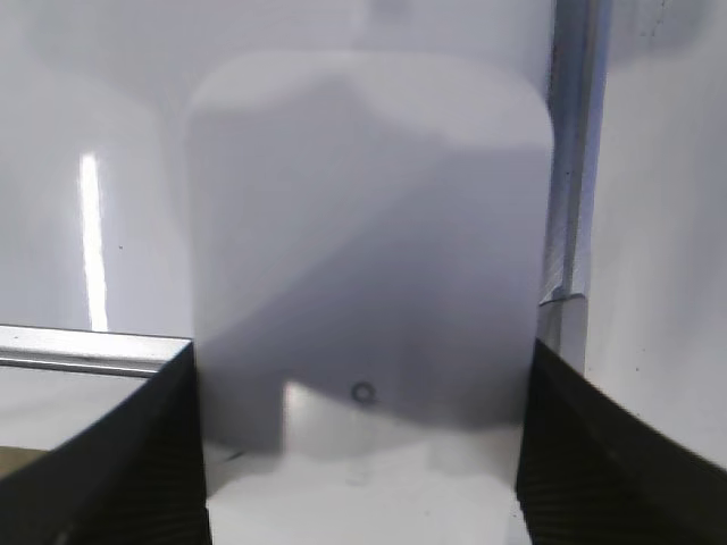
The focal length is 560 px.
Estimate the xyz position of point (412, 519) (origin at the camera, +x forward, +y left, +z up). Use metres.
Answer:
(0.108, -0.009, -0.051)

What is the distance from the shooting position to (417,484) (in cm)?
10.5

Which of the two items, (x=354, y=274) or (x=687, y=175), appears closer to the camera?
(x=354, y=274)

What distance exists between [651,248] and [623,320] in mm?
31

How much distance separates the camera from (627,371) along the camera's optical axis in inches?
8.95

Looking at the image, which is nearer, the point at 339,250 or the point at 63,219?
the point at 339,250

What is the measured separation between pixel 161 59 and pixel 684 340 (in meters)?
0.24

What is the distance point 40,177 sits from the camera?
0.24 m

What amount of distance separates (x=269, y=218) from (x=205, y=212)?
0.01 m

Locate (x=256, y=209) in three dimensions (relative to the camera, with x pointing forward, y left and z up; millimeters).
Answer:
(94, 19, 7)

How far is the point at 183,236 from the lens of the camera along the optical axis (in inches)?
9.35

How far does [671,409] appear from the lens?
0.23 m

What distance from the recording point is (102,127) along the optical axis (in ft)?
0.77

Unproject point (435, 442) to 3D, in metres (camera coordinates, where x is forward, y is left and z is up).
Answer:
(0.103, -0.013, -0.035)

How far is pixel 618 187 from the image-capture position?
214 mm

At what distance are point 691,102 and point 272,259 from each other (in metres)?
0.18

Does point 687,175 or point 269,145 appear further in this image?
point 687,175

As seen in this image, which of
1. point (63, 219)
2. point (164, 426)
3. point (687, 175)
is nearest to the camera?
point (164, 426)

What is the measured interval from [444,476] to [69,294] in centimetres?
20.3

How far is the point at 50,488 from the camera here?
0.07 metres

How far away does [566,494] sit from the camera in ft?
0.28

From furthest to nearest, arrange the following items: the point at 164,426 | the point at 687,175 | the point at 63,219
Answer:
1. the point at 63,219
2. the point at 687,175
3. the point at 164,426

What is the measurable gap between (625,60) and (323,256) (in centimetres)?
16.5
